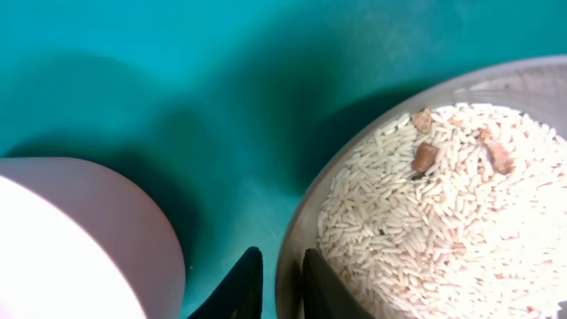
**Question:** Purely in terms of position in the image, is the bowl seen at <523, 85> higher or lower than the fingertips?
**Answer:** The bowl seen at <523, 85> is higher in the image.

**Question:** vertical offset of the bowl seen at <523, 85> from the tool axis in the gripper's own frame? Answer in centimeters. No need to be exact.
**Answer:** Shift 5 centimeters up.

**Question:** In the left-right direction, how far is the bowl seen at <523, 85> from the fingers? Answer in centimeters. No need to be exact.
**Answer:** For the bowl seen at <523, 85>: 8 centimeters right.

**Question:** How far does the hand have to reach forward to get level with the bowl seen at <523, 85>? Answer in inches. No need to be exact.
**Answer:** Around 1 inch to go.

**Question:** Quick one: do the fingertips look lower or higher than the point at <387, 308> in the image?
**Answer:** The fingertips are higher in the image.

